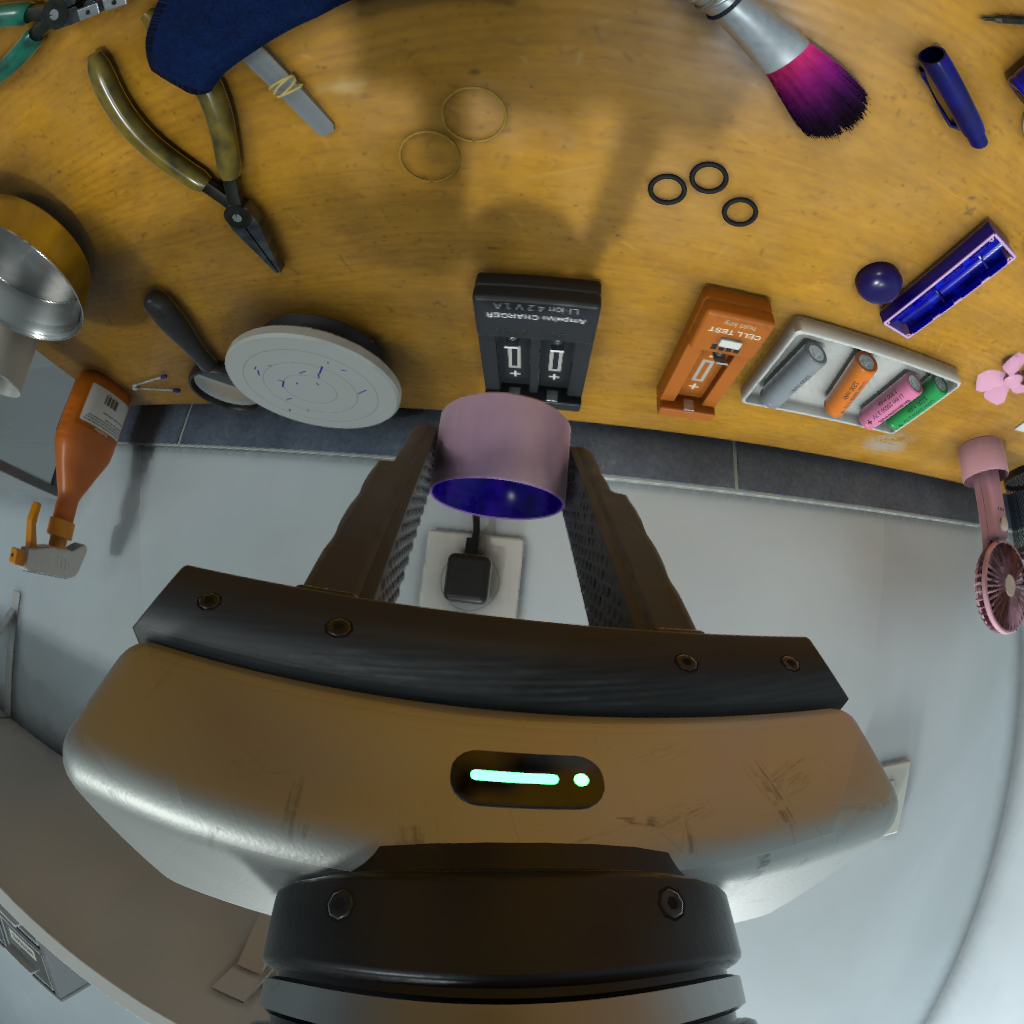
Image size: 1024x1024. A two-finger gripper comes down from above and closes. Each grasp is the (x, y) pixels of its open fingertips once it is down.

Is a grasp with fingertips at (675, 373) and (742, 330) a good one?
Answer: No

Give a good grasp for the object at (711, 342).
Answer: [[657, 348], [748, 366]]

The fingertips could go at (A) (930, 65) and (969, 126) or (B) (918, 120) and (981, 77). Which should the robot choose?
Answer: B

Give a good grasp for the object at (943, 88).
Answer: [[916, 115], [981, 81]]

